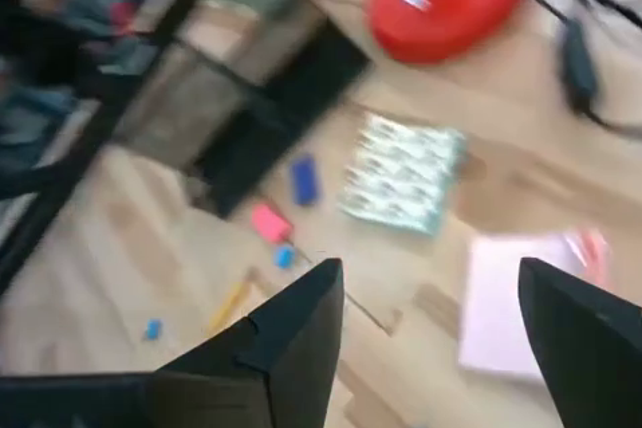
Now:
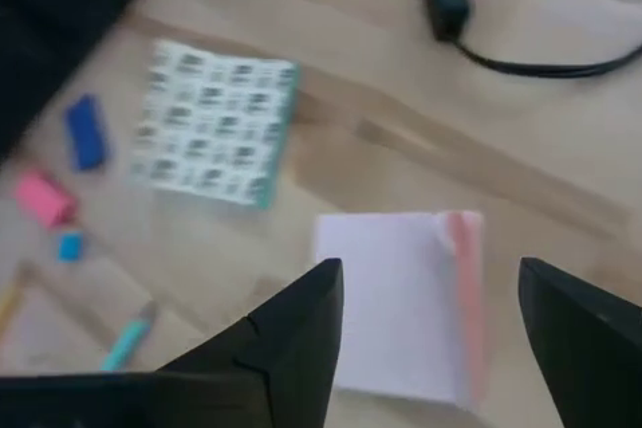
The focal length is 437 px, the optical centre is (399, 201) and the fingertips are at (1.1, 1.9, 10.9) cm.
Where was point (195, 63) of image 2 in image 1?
[387, 130]
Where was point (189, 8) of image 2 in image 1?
[387, 97]
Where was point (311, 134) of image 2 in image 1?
[473, 183]
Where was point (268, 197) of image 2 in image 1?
[436, 226]
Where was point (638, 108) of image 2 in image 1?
out of view
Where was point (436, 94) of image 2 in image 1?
[572, 152]
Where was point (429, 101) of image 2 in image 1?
[567, 157]
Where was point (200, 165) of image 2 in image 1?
[386, 201]
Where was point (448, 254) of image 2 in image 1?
[580, 271]
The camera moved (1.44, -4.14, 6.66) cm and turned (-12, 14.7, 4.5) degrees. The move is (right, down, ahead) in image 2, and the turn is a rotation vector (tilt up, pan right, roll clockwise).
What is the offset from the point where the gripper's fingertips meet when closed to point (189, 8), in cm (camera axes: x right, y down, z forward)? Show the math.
Match in image 1: (387, 97)
Lens distortion: small
Without the rotation = (387, 97) rotated by (12, -14.7, -4.5) degrees = (252, -8)
Parallax in x = 252 − 189 = 63 px
Pixels from centre = 252 − 399 = -147 px
Depth = (focal length × move right − pixels from centre × move ahead) / parallax = (437 × 1.44 − (-147) × 6.66) / 63 = (629.28 − (-979.02)) / 63 = 1608.3 / 63 = 25.5 cm
Right of the camera = (x − centre x) × depth / focal length = (189 − 399) × 25.5 / 437 = -12.3 cm
Down from the camera = (y − centre y) × depth / focal length = (8 − 201) × 25.5 / 437 = -11.3 cm
Offset = (right, down, depth) − fingertips = (-12.3, -11.3, 25.5) − (1.1, 1.9, 10.9) = (-13.4, -13.2, 14.6) cm
Between the fingers? no
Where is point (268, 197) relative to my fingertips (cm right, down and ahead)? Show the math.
Match in image 1: (436, 226)
Lens distortion: small
Without the rotation = (436, 226) rotated by (12, -14.7, -4.5) degrees = (321, 135)
Parallax in y = 135 − 197 = -62 px
Pixels from centre = 135 − 201 = -66 px
Depth = (focal length × move down − pixels from centre × move ahead) / parallax = (437 × (-4.14) − (-66) × 6.66) / (-62) = (-1809.18 − (-439.56)) / (-62) = -1369.62 / (-62) = 22.1 cm
Right of the camera = (x − centre x) × depth / focal length = (268 − 399) × 22.1 / 437 = -6.6 cm
Down from the camera = (y − centre y) × depth / focal length = (197 − 201) × 22.1 / 437 = -0.2 cm
Offset = (right, down, depth) − fingertips = (-6.6, -0.2, 22.1) − (1.1, 1.9, 10.9) = (-7.7, -2.1, 11.2) cm
Between the fingers? no
